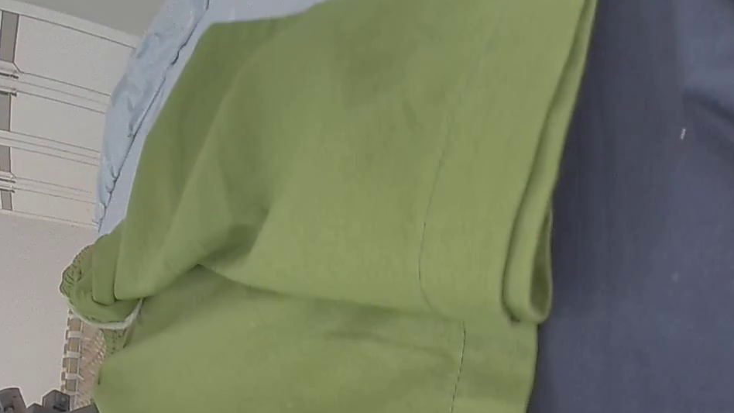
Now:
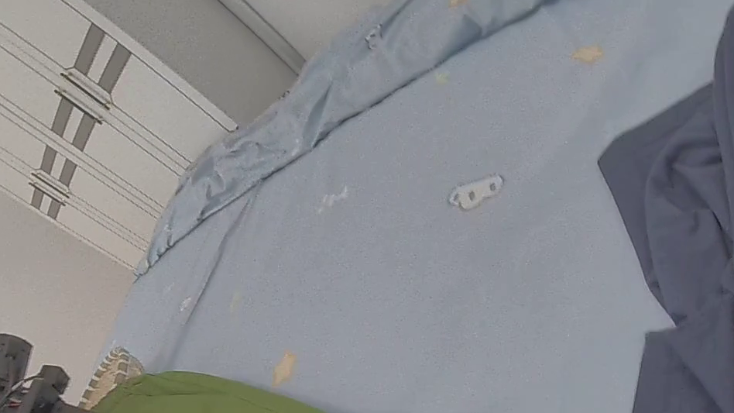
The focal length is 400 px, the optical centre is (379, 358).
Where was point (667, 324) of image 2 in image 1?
out of view
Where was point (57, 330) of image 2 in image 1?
[53, 316]
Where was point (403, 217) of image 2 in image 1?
out of view
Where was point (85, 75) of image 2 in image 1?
out of view
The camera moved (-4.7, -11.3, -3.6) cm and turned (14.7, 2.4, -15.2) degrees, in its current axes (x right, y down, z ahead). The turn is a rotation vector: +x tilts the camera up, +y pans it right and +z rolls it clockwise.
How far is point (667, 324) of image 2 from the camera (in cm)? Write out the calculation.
Match in image 1: out of view, so can't triangulate
Estimated depth ≈ 17.9 cm
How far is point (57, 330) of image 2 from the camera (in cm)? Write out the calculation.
Match in image 1: (53, 316)
Lens distortion: too large to triangulate
Estimated depth ≈ 232.4 cm
